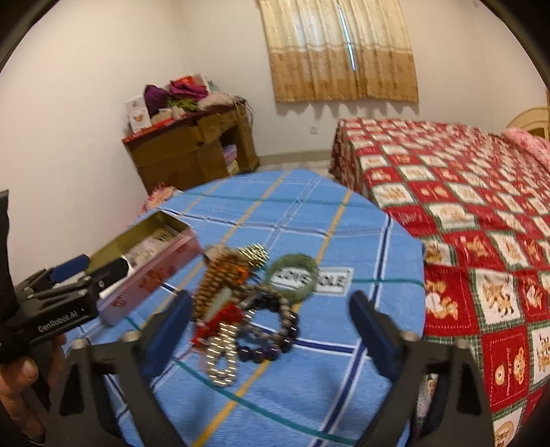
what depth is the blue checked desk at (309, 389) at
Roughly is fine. The camera is 13 centimetres from the blue checked desk at (309, 389).
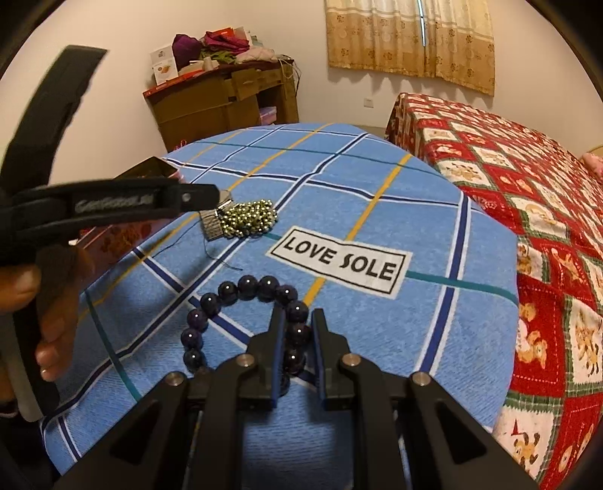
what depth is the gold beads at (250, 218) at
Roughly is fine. The camera is 19 centimetres from the gold beads at (250, 218).
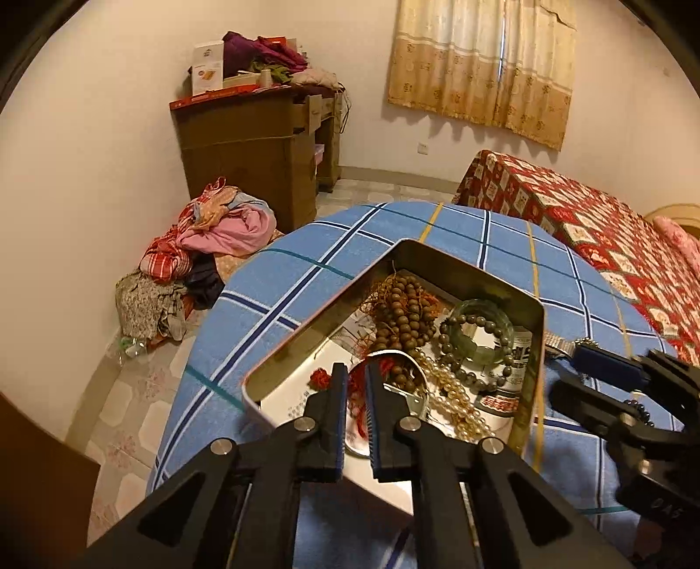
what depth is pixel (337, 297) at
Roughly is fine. The camera is 18 centimetres from pixel (337, 297).
